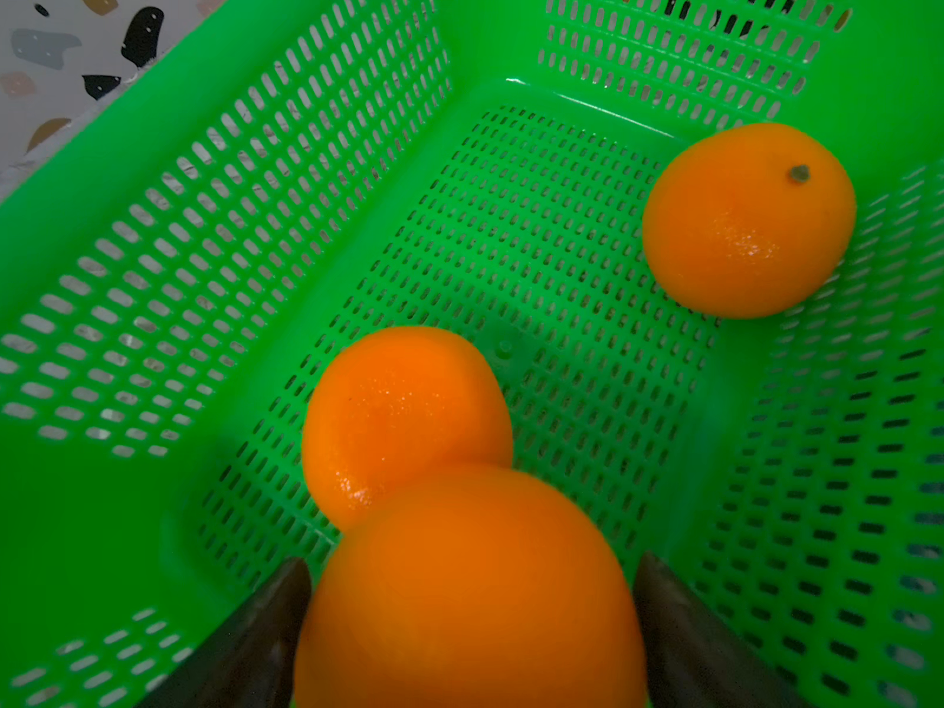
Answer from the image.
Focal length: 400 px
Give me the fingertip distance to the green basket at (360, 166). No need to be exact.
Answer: The green basket at (360, 166) is 19 cm away.
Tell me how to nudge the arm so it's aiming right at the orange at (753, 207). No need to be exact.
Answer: Move 10 cm right and 7 cm up.
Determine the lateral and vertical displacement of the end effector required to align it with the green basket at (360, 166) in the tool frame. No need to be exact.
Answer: It's 6 cm left and 8 cm up in the gripper's frame.
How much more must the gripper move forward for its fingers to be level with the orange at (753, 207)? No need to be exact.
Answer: 9 cm ahead.
